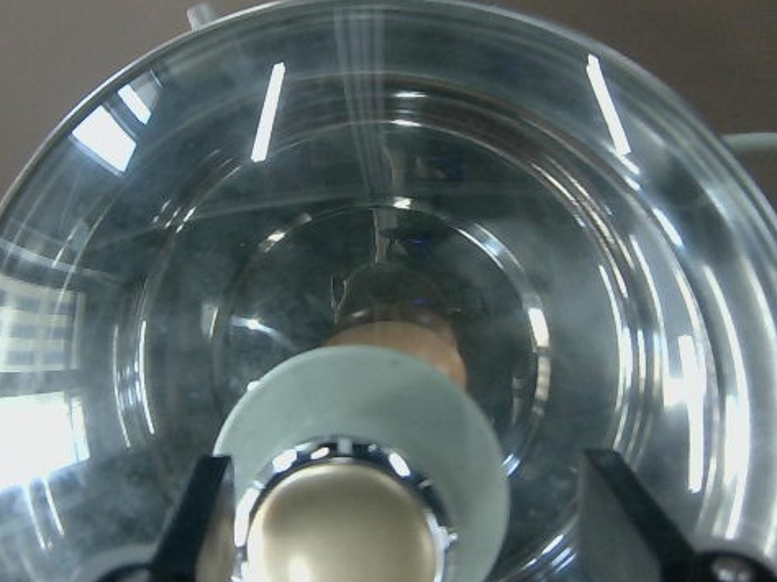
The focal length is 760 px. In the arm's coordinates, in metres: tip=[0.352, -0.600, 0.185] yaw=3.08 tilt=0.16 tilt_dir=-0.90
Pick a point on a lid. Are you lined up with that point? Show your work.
Lid: pixel (187, 235)
Where the gripper would land: (403, 486)
Error right in the image ≈ -0.081 m
Error up in the image ≈ 0.053 m
Image right, in the arm's axes = (cos(yaw), sin(yaw)) = (cos(3.08), sin(3.08)) = (-0.998, 0.062)
Image up, in the arm's axes = (-sin(yaw), cos(yaw)) = (-0.062, -0.998)
Move = error right * image right + error up * image up = -0.081 * (-0.998, 0.062) + 0.053 * (-0.062, -0.998) = (0.078, -0.058) m
Target = tip + move = (0.352, -0.600) + (0.078, -0.058) = (0.430, -0.658) m
Length of the move = sqrt(0.078^2 + (-0.058)^2) = 0.097 m
Lined up (within 0.02 m)? 0.097 >= 0.02, so no
